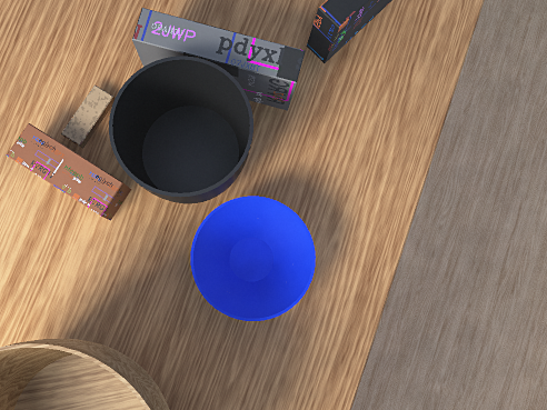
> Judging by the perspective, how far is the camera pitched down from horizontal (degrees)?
81 degrees
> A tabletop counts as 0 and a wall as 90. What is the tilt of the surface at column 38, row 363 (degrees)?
73 degrees
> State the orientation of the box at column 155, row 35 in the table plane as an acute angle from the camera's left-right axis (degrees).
15 degrees
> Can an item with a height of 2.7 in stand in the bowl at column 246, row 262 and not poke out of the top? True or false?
false
